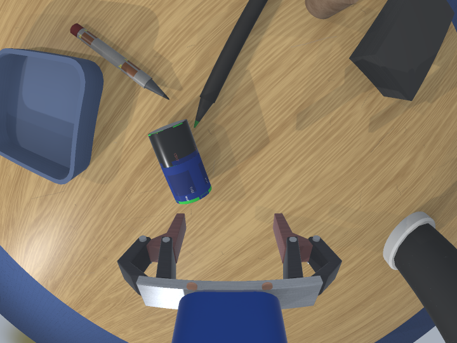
Move the end effector until it points at the pen located at <116, 59> — how far in each direction, sideways and vertical?
Answer:
92 millimetres left, 121 millimetres up
Check which is nearer my gripper tips — the tray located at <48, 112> or the battery.
Answer:
the battery
In the wrist camera, up or down from the end effector centerline, how far is the marker located at <228, 56>?
Answer:
115 millimetres up
What's the image-vertical offset of the block from the gripper's line in the wrist camera?
Answer:
140 millimetres up
What vertical correction in the tool frame aligns the tool tip with the spot at pixel <258, 78>?
Answer:
99 millimetres up
Is the arm lined up on the spot at pixel <211, 218>, give or take 20 millimetres? (yes/no)
Answer:
no
